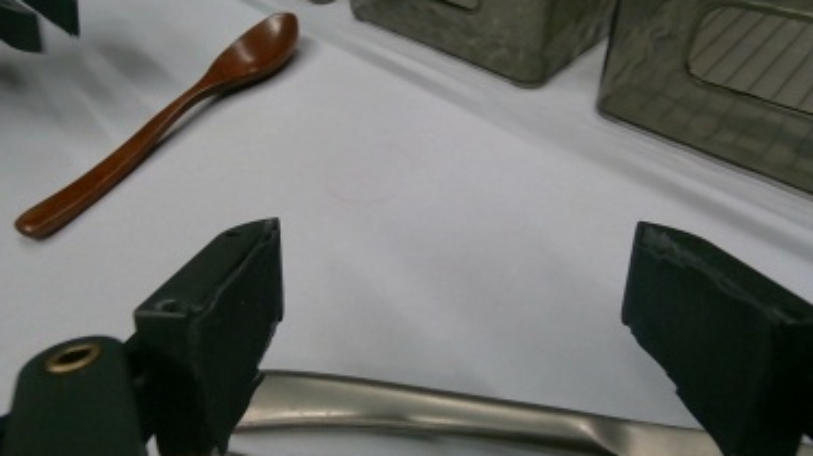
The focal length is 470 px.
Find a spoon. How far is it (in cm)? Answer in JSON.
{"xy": [257, 53], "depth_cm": 26.6}
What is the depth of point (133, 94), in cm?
28.1
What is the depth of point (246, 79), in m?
0.260
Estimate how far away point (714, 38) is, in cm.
24.8
